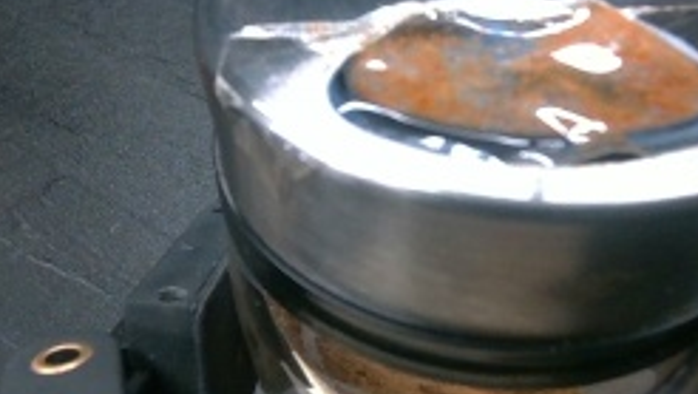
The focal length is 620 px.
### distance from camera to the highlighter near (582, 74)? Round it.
no highlighter in view

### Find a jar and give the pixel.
(480, 279)

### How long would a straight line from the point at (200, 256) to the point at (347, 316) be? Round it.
3cm

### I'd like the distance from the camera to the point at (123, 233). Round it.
24cm

